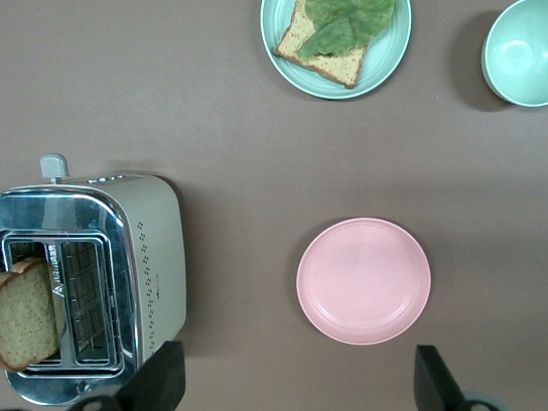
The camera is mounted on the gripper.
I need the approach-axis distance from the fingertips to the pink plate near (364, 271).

About 0.431 m.

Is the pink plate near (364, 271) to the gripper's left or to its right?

Right.

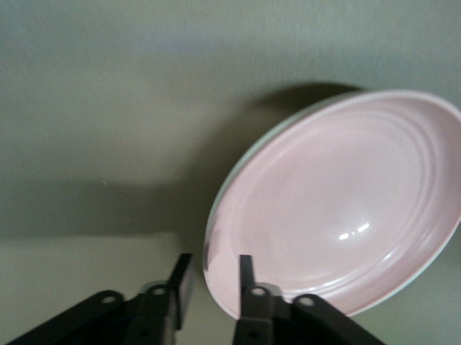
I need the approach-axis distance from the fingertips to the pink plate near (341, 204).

About 0.029 m.

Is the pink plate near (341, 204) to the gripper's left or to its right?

Right.

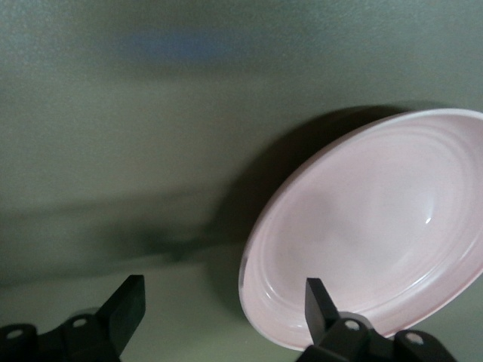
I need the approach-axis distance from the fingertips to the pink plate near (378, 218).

About 0.045 m.

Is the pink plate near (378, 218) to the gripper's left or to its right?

Right.

